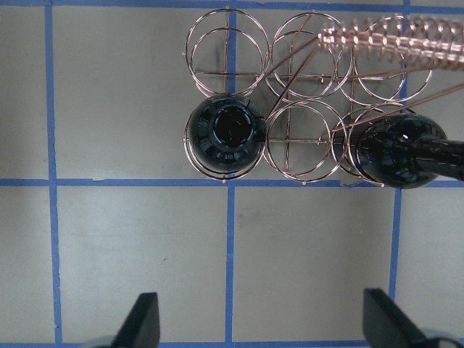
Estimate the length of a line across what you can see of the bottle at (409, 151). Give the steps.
Actual size ≈ 6.9 cm
Edge pixels: (409, 113), (409, 188)
Size in the image = 188 - 113 = 75 px
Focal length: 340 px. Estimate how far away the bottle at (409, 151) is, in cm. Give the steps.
Depth = focal length · actual size / size in the image = 340 · 6.9 / 75 = 31.3 cm
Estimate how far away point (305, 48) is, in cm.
45.7
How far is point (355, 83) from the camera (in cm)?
45.9
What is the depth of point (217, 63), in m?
0.454
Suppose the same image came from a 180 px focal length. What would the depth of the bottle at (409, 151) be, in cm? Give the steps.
Depth = focal length · actual size / size in the image = 180 · 6.9 / 75 = 16.6 cm
